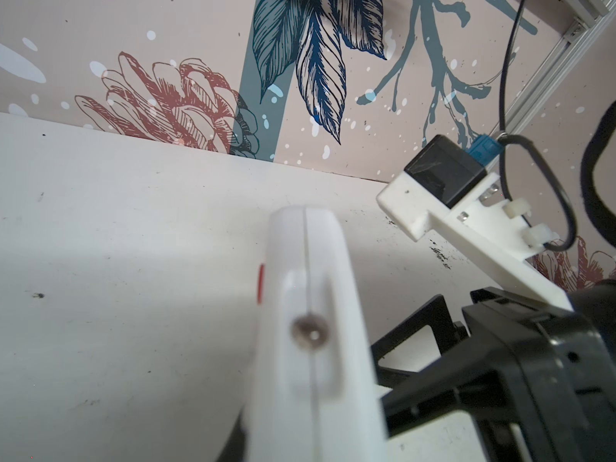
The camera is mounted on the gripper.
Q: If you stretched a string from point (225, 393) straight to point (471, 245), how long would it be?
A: Around 177 mm.
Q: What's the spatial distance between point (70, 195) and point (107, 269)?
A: Around 103 mm.
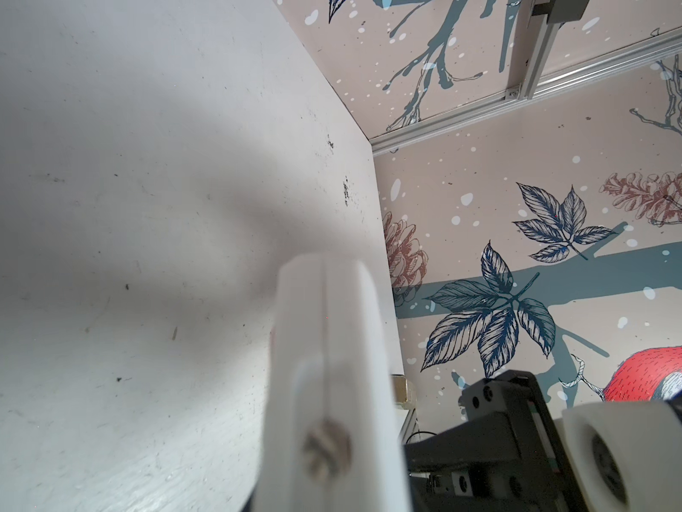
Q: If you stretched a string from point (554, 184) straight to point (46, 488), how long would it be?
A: Around 928 mm.
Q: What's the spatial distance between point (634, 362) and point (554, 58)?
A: Around 657 mm.
